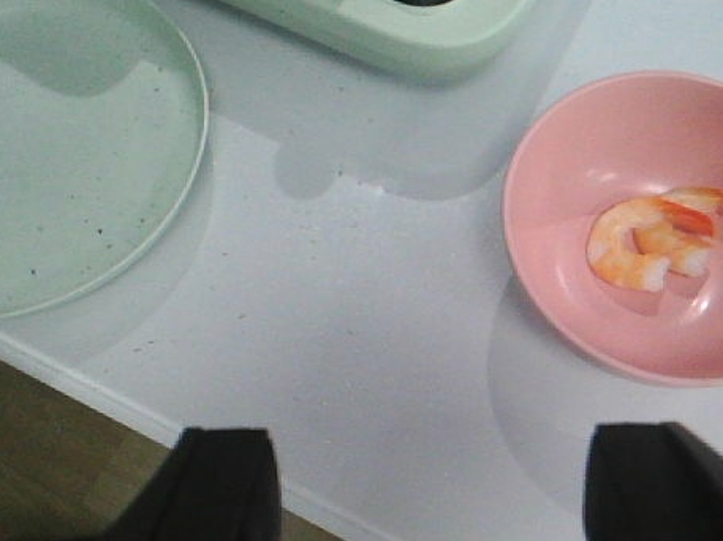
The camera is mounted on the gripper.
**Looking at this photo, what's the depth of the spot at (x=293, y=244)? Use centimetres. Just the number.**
36.1

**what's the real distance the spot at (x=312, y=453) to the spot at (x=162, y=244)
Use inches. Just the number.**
4.7

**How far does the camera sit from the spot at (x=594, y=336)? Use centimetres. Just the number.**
32.4

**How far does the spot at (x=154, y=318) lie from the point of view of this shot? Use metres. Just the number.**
0.350

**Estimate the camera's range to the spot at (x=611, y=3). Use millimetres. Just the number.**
405

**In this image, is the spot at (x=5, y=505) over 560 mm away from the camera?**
Yep

